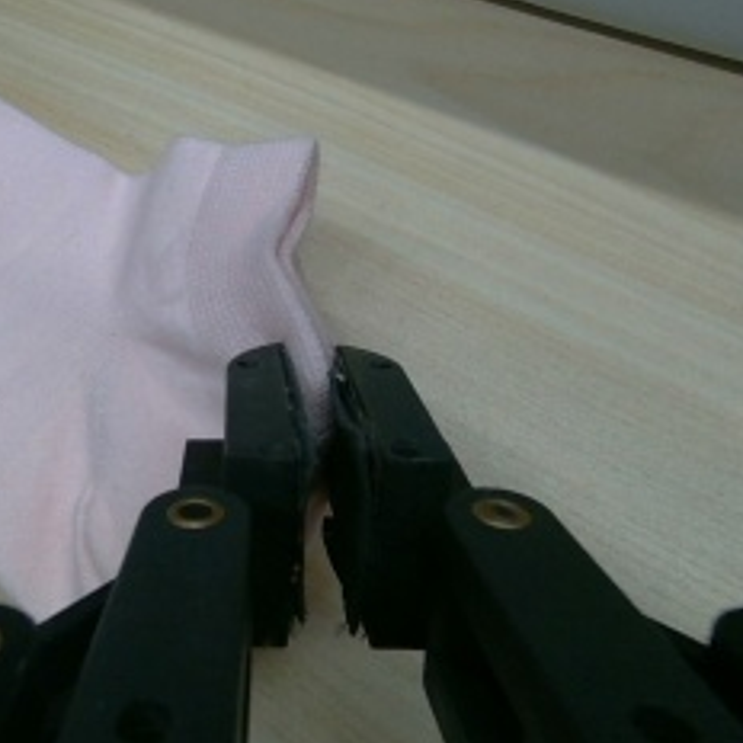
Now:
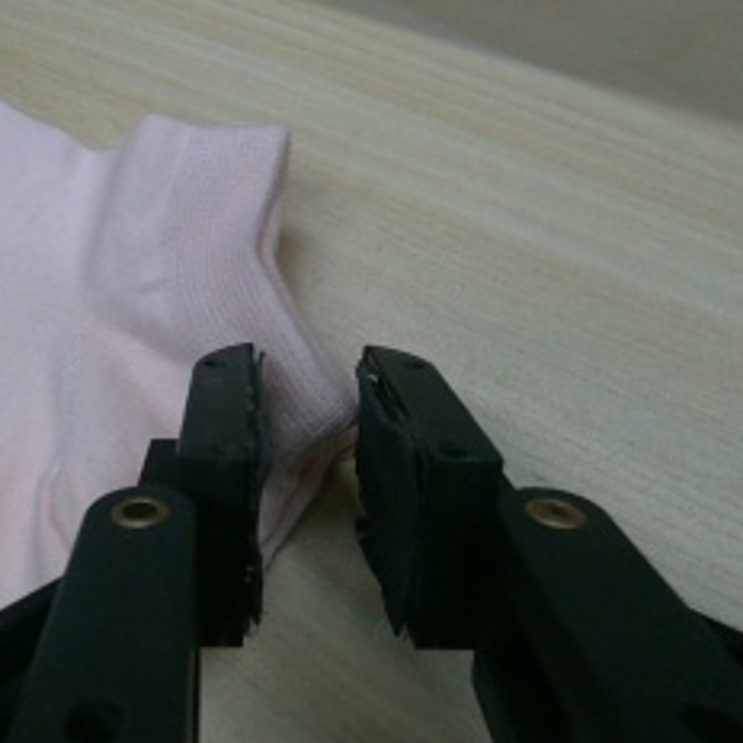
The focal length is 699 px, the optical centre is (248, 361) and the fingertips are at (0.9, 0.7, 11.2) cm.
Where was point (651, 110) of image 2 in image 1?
[657, 200]
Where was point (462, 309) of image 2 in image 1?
[478, 382]
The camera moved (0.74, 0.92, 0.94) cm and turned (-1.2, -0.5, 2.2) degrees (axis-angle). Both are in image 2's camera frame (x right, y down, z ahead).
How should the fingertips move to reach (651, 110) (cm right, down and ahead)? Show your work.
Same point in image 1: (657, 200)
Lens distortion: small
With the camera's turn undone = (657, 200) rotated by (1.2, 0.5, -2.2) degrees = (661, 168)
Shift in y = 168 − 110 = 58 px
Pixels from centre = 168 − 361 = -193 px
Depth = (focal length × move down − pixels from centre × move ahead) / shift = (699 × 0.92 − (-193) × 0.94) / 58 = (643.08 − (-181.42)) / 58 = 824.5 / 58 = 14.2 cm
Right of the camera ≈ 8.3 cm
Down from the camera ≈ -5.2 cm
From the fingertips = (right, down, depth) − fingertips = (8.3, -5.2, 14.2) − (0.9, 0.7, 11.2) = (7.4, -5.9, 3.0) cm
Would closing now pinch that exact spot? no
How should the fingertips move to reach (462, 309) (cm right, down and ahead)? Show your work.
Same point in image 1: (478, 382)
Lens distortion: small
With the camera's turn undone = (478, 382) rotated by (1.2, 0.5, -2.2) degrees = (485, 358)
Shift in y = 358 − 309 = 49 px
Pixels from centre = 358 − 361 = -3 px
Depth = (focal length × move down − pixels from centre × move ahead) / shift = (699 × 0.92 − (-3) × 0.94) / 49 = (643.08 − (-2.82)) / 49 = 645.9 / 49 = 13.2 cm
Right of the camera = (x − centre x) × depth / focal length = (462 − 248) × 13.2 / 699 = 4.0 cm
Down from the camera = (y − centre y) × depth / focal length = (309 − 361) × 13.2 / 699 = -1.0 cm
From the fingertips = (right, down, depth) − fingertips = (4.0, -1.0, 13.2) − (0.9, 0.7, 11.2) = (3.1, -1.7, 2.0) cm
Would closing now pinch that exact spot? no
